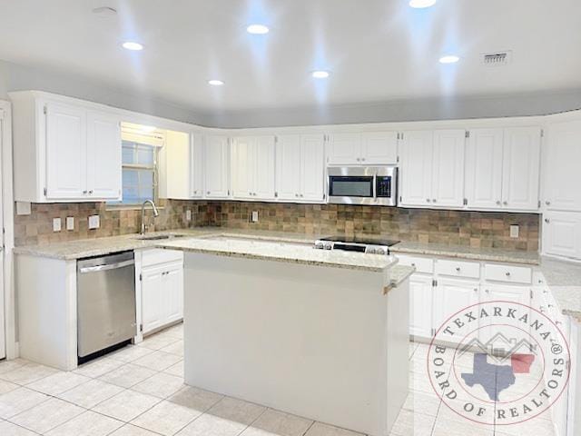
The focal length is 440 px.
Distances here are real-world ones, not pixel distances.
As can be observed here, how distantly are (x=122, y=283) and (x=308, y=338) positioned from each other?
203cm

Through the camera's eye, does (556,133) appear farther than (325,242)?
No

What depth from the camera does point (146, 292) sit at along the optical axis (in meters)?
4.28

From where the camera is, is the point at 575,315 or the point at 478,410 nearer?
the point at 575,315

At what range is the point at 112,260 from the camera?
3900mm

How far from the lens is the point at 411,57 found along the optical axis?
126 inches

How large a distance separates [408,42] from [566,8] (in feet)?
2.90

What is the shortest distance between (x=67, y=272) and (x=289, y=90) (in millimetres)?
2621

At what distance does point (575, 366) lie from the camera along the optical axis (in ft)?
7.44

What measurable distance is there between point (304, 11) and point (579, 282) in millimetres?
2536

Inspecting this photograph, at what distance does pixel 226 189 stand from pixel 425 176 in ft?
8.16

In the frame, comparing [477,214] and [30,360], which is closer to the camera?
[30,360]

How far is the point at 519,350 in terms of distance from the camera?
13.5 ft

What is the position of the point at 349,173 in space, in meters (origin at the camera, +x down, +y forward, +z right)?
(-0.49, 4.92, 0.66)

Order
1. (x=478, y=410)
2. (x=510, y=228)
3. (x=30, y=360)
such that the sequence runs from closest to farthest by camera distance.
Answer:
(x=478, y=410)
(x=30, y=360)
(x=510, y=228)

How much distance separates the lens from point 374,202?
480 cm

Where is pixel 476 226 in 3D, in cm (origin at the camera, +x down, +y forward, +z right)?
(9, 466, 198)

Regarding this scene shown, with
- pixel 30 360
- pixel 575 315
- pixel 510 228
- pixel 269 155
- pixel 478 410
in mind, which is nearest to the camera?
pixel 575 315

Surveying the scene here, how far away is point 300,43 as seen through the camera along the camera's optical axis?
2.95 m

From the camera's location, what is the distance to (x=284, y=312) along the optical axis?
293 cm

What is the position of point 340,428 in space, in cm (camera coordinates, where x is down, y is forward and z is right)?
(132, 276, 32)

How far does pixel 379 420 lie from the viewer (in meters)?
2.66

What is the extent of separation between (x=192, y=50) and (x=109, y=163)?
5.32 feet
